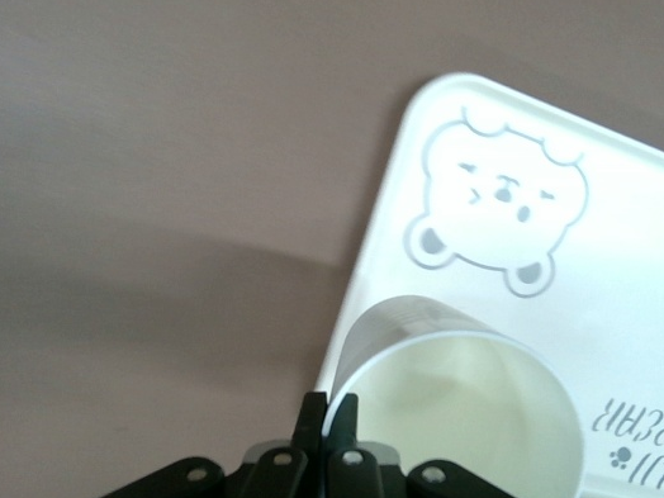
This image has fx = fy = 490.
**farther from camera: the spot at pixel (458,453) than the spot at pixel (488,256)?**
No.

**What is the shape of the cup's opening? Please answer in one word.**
Round

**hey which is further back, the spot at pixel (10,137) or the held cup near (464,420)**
The spot at pixel (10,137).

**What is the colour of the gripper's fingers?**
The gripper's fingers are black.

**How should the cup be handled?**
It should be gripped gently by its rim or wall and kept steady to avoid tipping or deforming it.

